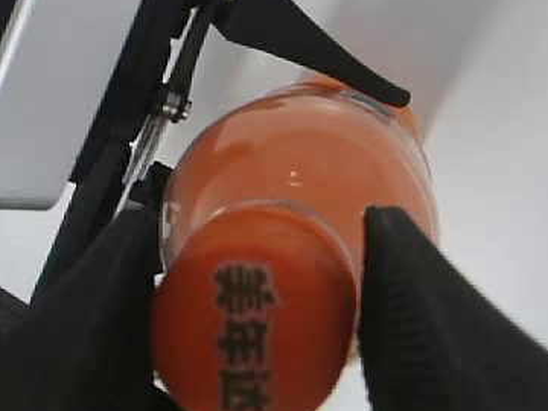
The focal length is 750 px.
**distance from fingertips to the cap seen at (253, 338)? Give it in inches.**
0.8 inches

